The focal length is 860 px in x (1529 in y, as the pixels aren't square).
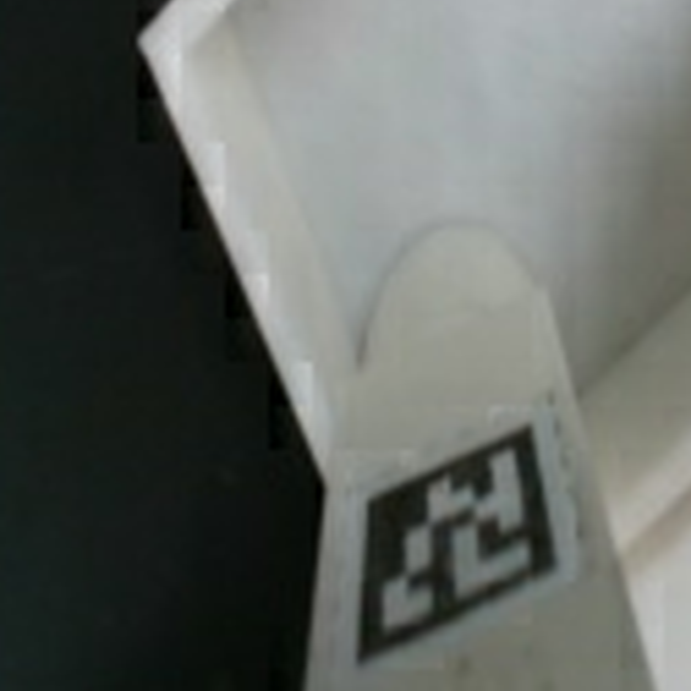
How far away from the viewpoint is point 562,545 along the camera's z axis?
3.32 inches

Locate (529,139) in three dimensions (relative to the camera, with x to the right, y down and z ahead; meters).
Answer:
(0.031, -0.020, 0.143)

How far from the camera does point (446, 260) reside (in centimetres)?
14.4

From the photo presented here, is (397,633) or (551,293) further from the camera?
(551,293)

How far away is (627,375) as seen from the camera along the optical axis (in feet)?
0.474

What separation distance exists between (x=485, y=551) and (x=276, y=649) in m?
0.084

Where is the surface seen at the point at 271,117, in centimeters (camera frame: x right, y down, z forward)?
(-1.2, -2.1, 14.5)

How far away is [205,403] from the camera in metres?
0.157

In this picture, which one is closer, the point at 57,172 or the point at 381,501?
the point at 381,501

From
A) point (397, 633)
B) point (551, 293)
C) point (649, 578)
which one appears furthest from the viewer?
point (551, 293)

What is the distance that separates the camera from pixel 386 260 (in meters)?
0.149

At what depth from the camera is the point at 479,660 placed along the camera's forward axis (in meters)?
0.078

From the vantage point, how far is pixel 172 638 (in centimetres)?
16.7

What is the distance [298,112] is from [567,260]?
0.048 metres

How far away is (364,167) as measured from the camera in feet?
0.479

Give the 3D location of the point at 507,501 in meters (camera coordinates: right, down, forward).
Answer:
(0.018, 0.010, 0.093)

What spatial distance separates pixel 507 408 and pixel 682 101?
0.183ft

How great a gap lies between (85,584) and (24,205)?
0.132 ft

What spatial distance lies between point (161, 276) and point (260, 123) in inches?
0.97

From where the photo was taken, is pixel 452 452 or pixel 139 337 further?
pixel 139 337

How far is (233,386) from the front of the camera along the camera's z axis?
0.156 m

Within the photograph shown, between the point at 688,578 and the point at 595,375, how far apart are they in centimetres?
3.0

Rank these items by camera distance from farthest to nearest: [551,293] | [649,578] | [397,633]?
[551,293] > [649,578] > [397,633]
